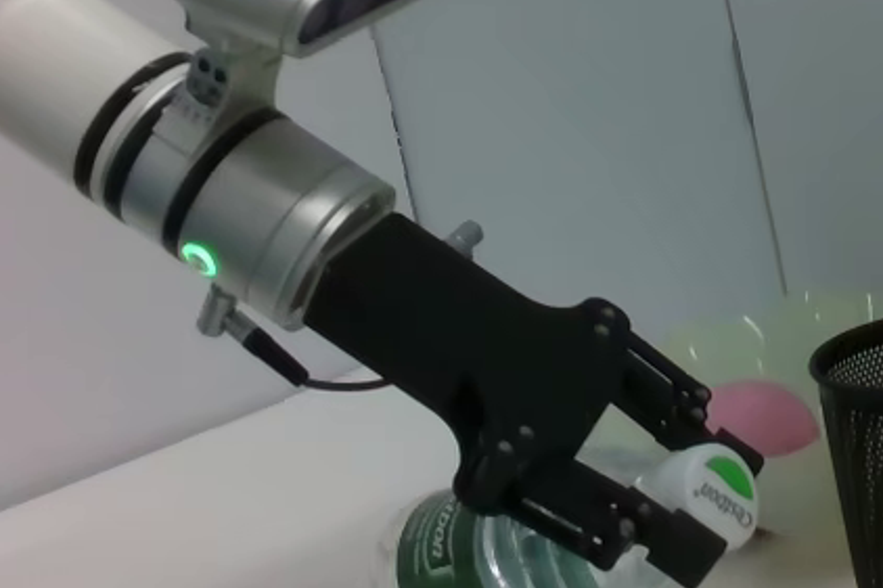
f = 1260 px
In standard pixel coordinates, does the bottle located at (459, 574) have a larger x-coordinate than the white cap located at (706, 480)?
no
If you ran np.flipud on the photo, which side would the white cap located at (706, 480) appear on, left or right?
right
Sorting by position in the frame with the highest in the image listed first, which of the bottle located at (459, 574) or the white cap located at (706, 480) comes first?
the white cap
